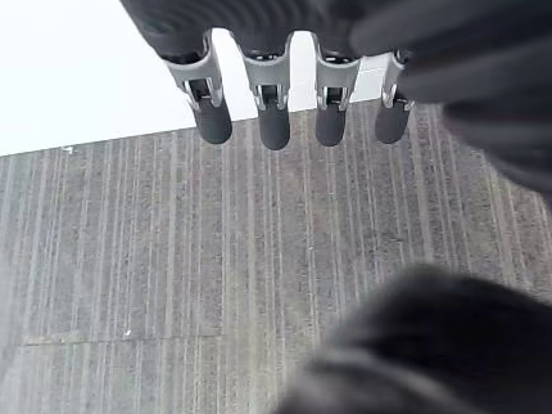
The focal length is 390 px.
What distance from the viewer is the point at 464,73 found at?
0.226ft

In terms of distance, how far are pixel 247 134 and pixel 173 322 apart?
35.1 centimetres

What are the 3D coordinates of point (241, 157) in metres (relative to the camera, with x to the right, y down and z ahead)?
(-0.060, -0.092, 0.731)

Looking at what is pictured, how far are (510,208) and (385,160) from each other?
0.702 ft

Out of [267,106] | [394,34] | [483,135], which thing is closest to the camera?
[394,34]

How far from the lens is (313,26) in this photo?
8.4 cm

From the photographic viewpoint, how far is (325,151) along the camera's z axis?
682 millimetres

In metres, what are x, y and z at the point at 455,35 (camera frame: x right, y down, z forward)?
(0.031, -0.030, 0.062)

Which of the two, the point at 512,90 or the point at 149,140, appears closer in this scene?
the point at 512,90

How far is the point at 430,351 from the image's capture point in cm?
8.9

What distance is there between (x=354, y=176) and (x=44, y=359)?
0.641 meters

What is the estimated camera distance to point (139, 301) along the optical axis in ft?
2.410

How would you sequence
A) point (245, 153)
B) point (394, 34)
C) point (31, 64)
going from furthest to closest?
point (245, 153), point (31, 64), point (394, 34)

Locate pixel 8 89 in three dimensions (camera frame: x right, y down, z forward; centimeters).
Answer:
(-39.9, -18.0, 64.7)

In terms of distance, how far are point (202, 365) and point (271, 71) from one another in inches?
25.66

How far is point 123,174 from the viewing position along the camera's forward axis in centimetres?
79.6

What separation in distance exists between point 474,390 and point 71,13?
0.546 meters

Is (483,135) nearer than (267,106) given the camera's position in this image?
Yes

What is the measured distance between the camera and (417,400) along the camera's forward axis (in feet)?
0.278

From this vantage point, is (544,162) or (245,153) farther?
(245,153)

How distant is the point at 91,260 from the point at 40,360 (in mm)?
195

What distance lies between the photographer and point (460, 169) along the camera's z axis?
1.976ft

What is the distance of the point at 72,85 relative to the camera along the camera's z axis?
0.637 metres
